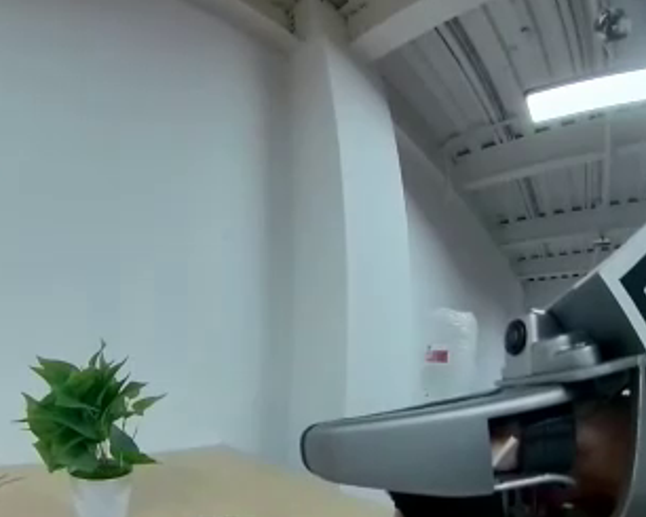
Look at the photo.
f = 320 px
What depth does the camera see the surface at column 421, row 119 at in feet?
11.0
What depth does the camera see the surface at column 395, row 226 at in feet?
5.5
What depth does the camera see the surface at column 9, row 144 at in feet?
1.9
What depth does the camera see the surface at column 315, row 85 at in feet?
5.4
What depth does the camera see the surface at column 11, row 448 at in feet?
1.3
